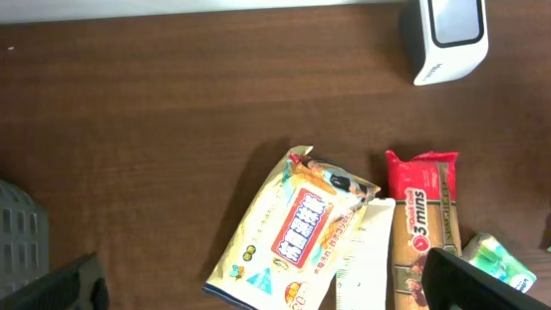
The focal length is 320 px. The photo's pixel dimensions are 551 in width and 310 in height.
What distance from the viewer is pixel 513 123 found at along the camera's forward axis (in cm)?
47.4

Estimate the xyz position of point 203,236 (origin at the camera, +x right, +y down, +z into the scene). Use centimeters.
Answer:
(-9.0, 10.2, 40.2)

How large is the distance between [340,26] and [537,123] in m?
0.321

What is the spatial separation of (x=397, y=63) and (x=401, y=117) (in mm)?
84

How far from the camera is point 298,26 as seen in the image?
0.483m

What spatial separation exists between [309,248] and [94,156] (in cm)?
29.8

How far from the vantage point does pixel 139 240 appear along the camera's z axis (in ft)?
1.296

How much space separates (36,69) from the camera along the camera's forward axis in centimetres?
43.6

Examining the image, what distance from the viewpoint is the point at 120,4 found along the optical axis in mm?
442

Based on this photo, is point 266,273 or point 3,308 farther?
point 266,273

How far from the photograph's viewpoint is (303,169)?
37.9 cm

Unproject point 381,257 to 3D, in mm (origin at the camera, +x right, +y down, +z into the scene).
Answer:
(123, 120, 381)

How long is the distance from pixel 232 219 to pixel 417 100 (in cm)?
31.2

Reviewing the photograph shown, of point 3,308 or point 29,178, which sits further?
point 29,178

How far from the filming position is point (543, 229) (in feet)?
1.442

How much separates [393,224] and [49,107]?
18.70 inches

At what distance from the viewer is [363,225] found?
14.85 inches

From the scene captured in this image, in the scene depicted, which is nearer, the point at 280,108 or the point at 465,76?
the point at 280,108

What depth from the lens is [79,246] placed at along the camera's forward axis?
0.387 metres

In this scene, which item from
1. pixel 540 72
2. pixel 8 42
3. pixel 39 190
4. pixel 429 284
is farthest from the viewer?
pixel 540 72

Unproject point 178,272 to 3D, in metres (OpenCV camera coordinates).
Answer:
(-0.118, 0.143, 0.390)

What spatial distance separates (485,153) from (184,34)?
461 millimetres

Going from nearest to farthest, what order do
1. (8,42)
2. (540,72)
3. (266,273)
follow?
(266,273)
(8,42)
(540,72)
